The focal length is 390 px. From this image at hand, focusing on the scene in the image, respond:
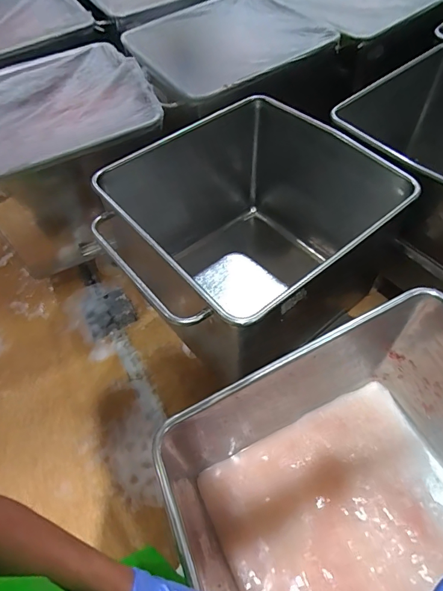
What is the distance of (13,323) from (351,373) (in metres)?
1.20

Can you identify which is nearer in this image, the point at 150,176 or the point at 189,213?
the point at 150,176

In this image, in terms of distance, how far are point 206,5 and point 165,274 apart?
3.771ft

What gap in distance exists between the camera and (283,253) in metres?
1.49

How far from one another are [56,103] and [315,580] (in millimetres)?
1545

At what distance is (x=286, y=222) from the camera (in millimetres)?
1446

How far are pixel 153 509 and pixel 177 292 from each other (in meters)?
0.64

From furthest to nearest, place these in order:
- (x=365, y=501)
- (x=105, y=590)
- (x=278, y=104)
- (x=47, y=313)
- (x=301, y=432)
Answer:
(x=47, y=313)
(x=278, y=104)
(x=301, y=432)
(x=365, y=501)
(x=105, y=590)

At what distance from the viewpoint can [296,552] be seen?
90.1 cm

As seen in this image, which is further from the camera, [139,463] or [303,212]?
[303,212]

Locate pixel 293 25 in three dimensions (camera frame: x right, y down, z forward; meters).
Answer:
(0.296, -1.113, 1.617)

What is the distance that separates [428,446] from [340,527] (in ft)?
1.01

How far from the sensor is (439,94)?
4.459 ft

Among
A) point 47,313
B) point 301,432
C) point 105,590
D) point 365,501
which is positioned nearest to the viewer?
point 105,590

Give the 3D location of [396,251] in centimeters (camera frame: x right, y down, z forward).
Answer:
(54.0, -13.4, 120.8)

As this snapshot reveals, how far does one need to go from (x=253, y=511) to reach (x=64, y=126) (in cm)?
126.7

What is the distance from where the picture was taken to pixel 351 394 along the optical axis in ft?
3.60

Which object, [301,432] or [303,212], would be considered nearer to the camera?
[301,432]

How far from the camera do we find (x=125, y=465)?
3.910ft

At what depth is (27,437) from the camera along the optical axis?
1.22m

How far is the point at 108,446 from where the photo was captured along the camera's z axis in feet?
4.00

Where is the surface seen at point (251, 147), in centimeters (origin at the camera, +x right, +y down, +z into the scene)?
(10.0, -49.8, 131.6)

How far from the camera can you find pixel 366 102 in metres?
1.21
